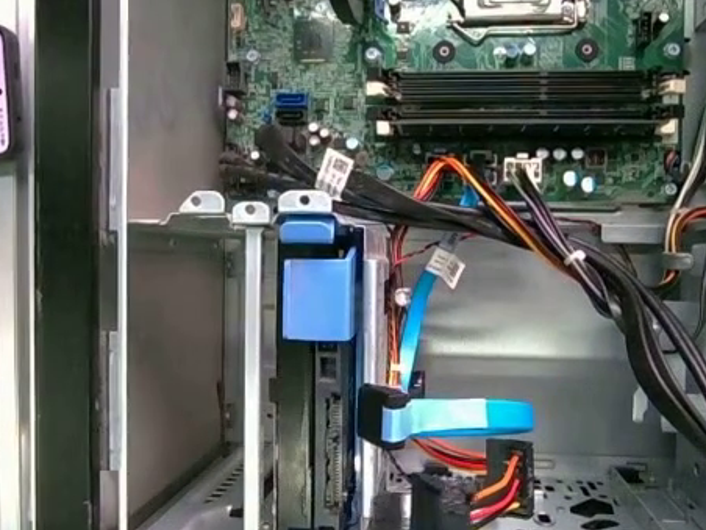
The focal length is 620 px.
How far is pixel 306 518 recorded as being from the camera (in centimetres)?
20.3

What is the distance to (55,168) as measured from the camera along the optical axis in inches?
7.58

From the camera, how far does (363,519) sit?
0.683 ft

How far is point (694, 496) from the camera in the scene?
11.55 inches

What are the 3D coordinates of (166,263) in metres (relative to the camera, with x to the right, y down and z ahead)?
(-0.084, -0.001, 0.283)

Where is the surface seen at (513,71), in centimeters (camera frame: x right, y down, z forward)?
(8.3, -10.0, 31.9)

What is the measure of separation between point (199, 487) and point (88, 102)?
0.543 ft

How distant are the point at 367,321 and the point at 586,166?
6.72 inches

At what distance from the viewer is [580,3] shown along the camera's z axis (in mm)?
318

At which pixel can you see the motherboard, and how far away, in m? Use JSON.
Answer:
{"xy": [506, 36], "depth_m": 0.326}

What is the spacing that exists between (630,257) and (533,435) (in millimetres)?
112

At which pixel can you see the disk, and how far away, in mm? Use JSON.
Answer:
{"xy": [316, 410], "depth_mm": 204}

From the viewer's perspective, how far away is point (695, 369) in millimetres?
228

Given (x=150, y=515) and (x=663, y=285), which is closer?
(x=150, y=515)

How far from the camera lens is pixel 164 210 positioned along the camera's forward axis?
267 millimetres

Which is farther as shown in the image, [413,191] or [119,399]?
[413,191]

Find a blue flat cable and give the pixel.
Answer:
[452, 416]

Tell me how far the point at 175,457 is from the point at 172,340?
53mm

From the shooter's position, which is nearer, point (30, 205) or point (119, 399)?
point (119, 399)

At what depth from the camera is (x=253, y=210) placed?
204 millimetres
